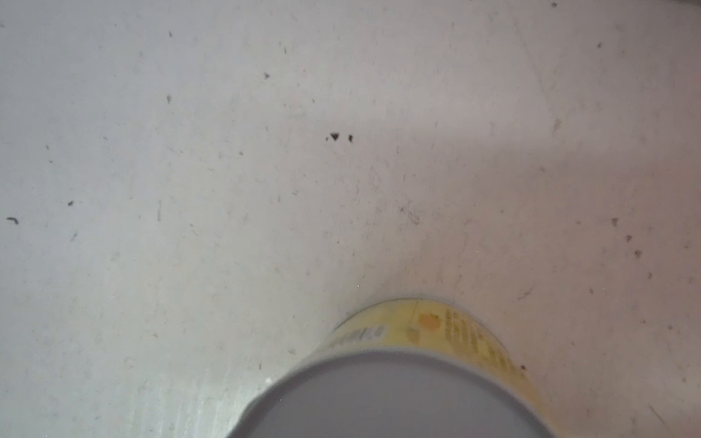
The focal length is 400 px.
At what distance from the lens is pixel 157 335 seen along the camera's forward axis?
0.149 metres

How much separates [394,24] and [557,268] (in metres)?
0.090

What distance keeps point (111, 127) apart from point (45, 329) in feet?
0.243

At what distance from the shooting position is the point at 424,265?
5.08 inches

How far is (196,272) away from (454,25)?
0.116 m

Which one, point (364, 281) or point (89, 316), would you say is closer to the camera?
point (364, 281)

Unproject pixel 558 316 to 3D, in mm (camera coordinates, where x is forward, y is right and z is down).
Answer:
(119, 66, 29)

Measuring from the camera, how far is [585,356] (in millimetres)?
117

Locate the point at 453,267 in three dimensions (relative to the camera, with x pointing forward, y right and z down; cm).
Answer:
(12.7, 3.3, 1.5)

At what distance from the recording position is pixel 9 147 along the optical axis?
164 mm

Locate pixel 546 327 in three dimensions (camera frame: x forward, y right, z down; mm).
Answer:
(120, 62, 32)

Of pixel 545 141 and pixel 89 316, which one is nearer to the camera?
pixel 545 141

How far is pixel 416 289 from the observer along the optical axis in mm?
129

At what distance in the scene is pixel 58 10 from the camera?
161 millimetres

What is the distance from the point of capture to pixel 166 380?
0.148 m

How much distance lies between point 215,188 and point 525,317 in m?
0.111

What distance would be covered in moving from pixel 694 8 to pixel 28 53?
0.731 ft

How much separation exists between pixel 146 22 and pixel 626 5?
0.514 ft

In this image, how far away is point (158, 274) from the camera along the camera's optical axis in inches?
5.88

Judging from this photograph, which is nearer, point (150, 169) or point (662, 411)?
point (662, 411)

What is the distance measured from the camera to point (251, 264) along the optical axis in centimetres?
14.2
